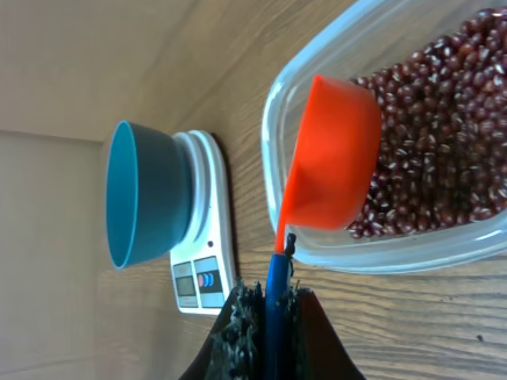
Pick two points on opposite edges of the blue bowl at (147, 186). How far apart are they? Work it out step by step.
Actual size ~ 13.9 cm
Edge pixels: (148, 128), (148, 259)
Size in the image = 259 - 128 = 131 px
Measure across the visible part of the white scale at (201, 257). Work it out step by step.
Actual size ~ 21.1 cm
Edge pixels: (191, 130), (206, 313)
Size in the image = sqrt((206 - 191)**2 + (313 - 130)**2) = 184 px
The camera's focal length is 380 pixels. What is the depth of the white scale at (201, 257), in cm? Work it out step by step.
Distance = focal length * actual size / size in the image = 380 * 21.1 / 184 = 43.6 cm
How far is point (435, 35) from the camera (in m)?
0.183
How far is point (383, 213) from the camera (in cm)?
20.0
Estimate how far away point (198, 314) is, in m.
0.479
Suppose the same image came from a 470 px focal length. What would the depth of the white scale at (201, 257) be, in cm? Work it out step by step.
Distance = focal length * actual size / size in the image = 470 * 21.1 / 184 = 53.9 cm
